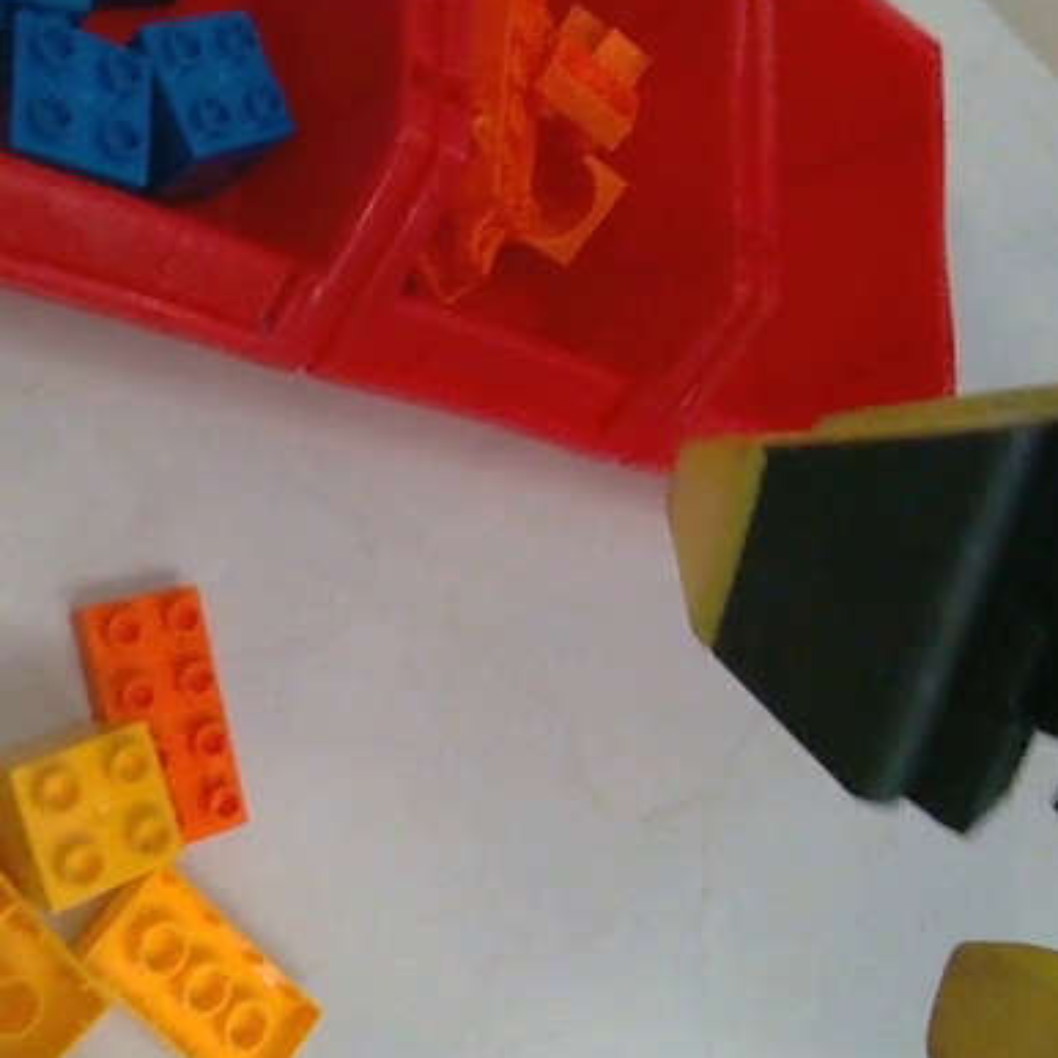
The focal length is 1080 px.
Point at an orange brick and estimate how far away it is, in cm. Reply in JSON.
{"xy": [143, 645], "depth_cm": 26.6}
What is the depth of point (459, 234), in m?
0.31
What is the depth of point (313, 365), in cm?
28.0
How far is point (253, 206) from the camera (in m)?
0.29
